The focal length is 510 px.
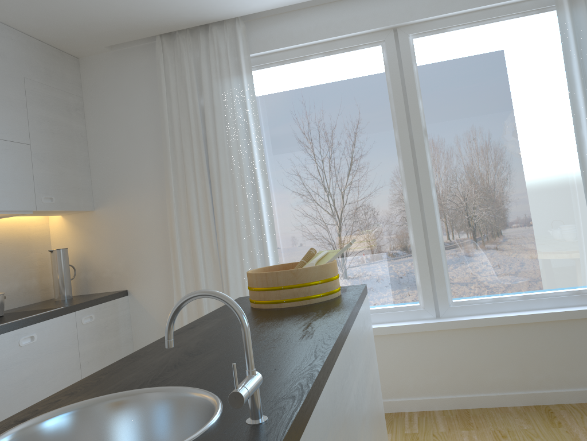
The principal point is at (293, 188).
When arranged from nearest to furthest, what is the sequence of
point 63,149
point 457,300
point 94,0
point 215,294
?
point 215,294 < point 94,0 < point 457,300 < point 63,149

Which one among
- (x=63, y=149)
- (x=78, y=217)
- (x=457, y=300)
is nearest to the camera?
(x=457, y=300)

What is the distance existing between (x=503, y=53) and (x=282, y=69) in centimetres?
146

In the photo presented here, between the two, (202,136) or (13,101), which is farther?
(202,136)

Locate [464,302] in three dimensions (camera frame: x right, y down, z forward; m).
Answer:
(1.09, 0.72, 3.23)

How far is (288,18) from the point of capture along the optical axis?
348cm

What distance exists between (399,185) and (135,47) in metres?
2.14

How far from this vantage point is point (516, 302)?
315cm

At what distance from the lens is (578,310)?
297cm

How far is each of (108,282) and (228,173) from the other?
1227mm

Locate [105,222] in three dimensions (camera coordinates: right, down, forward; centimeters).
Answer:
(-138, 25, 371)

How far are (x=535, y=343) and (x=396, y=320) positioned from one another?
0.82 metres

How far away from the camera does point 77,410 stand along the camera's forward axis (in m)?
1.01

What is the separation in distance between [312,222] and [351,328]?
1.91 meters

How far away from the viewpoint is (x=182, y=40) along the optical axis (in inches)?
141

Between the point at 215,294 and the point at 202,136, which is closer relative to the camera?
the point at 215,294

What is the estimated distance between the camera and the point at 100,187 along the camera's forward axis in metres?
3.73

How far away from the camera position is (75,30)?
3.33m

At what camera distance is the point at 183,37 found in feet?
11.8

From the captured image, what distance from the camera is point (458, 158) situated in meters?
3.29

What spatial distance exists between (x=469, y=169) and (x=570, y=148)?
2.00ft

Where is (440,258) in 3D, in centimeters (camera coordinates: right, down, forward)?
(94, 45, 325)

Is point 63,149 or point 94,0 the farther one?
point 63,149
